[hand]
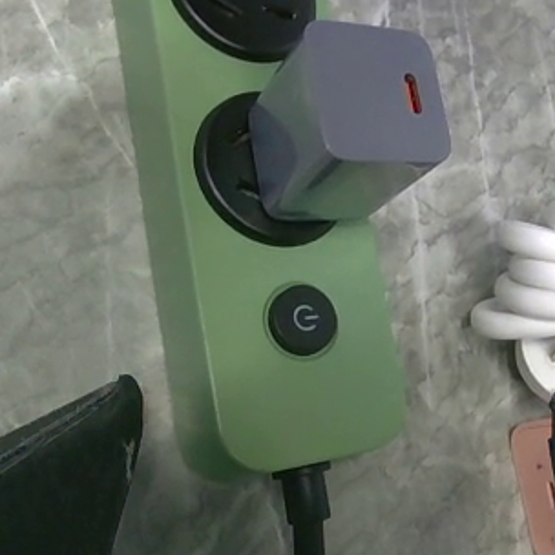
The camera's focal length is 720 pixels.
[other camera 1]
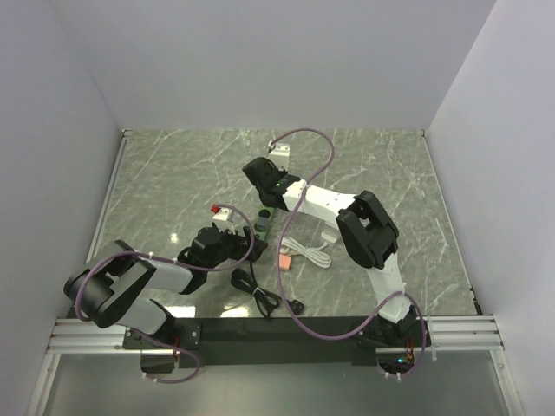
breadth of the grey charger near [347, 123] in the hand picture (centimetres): 4.2
